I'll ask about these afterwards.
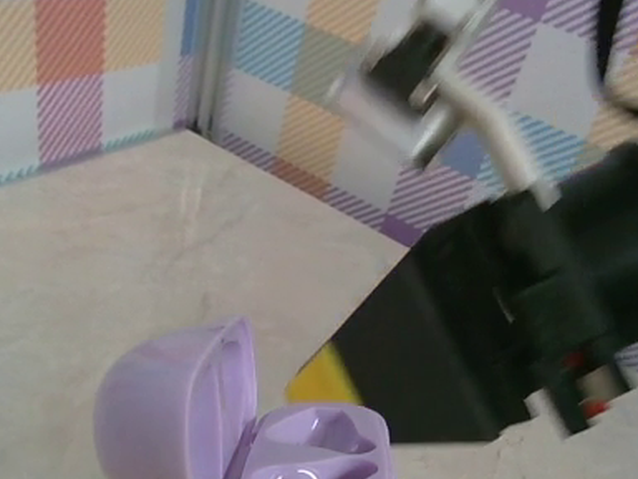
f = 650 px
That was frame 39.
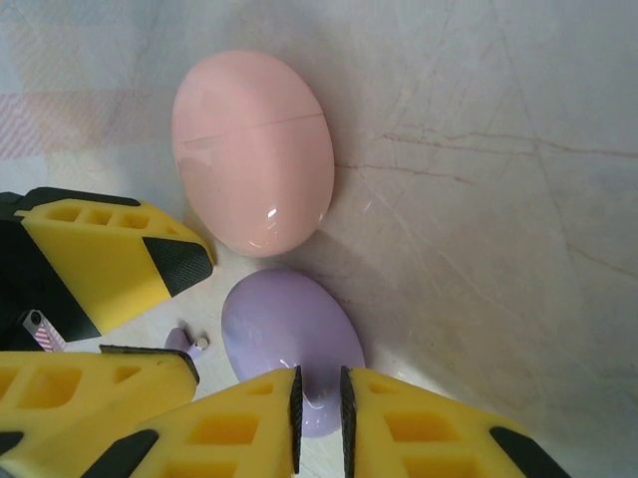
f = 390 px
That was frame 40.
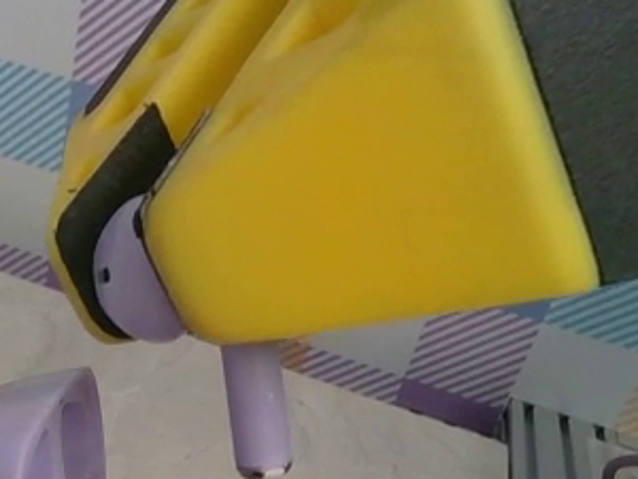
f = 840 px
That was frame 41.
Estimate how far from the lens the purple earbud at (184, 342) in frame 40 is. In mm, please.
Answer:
Roughly 192 millimeters.
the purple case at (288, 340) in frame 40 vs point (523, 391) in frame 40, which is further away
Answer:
The purple case at (288, 340) in frame 40, by depth.
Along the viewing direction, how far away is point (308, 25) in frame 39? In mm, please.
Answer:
I'd say 798 millimeters.
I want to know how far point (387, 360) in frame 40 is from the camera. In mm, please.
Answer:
Close to 102 millimeters.
